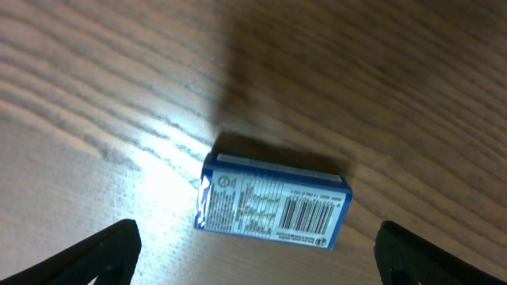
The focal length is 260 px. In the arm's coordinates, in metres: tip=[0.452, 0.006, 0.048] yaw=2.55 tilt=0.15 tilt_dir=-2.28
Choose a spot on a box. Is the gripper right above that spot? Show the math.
Box: at (266, 201)
Where the gripper would land: (252, 190)
Offset right in the image ~ 0.007 m
Offset up in the image ~ -0.006 m
Image right, in the arm's axes = (cos(yaw), sin(yaw)) = (cos(2.55), sin(2.55)) = (-0.830, 0.558)
Image up, in the arm's axes = (-sin(yaw), cos(yaw)) = (-0.558, -0.830)
Move = offset right * image right + offset up * image up = 0.007 * (-0.830, 0.558) + (-0.006) * (-0.558, -0.830) = (-0.002, 0.009) m
Goal = tip + move = (0.452, 0.006) + (-0.002, 0.009) = (0.450, 0.015) m
Distance to move = sqrt((-0.002)**2 + 0.009**2) = 0.009 m
Lined up (within 0.02 m)? 0.009 < 0.02, so yes
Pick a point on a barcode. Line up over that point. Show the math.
Barcode: at (306, 213)
Where the gripper would land: (252, 190)
Offset right in the image ~ 0.028 m
Offset up in the image ~ -0.013 m
Image right, in the arm's axes = (cos(yaw), sin(yaw)) = (cos(2.55), sin(2.55)) = (-0.830, 0.558)
Image up, in the arm's axes = (-sin(yaw), cos(yaw)) = (-0.558, -0.830)
Move = offset right * image right + offset up * image up = 0.028 * (-0.830, 0.558) + (-0.013) * (-0.558, -0.830) = (-0.016, 0.026) m
Goal = tip + move = (0.452, 0.006) + (-0.016, 0.026) = (0.436, 0.032) m
Distance to move = sqrt((-0.016)**2 + 0.026**2) = 0.031 m
Lined up already (within 0.02 m)? 0.031 >= 0.02, so no
